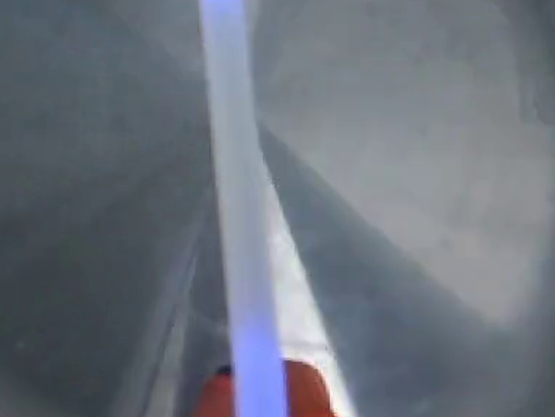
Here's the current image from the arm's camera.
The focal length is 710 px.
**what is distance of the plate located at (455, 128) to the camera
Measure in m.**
0.240 m from the camera.

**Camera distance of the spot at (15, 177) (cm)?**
I'd estimate 20.8 cm.

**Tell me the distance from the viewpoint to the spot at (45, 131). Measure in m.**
It's roughly 0.215 m from the lens.

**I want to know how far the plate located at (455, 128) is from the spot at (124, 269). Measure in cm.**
I get 11.8 cm.

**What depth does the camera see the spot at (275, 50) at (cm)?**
Roughly 23.9 cm from the viewpoint.

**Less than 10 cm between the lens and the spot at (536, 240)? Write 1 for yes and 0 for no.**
0

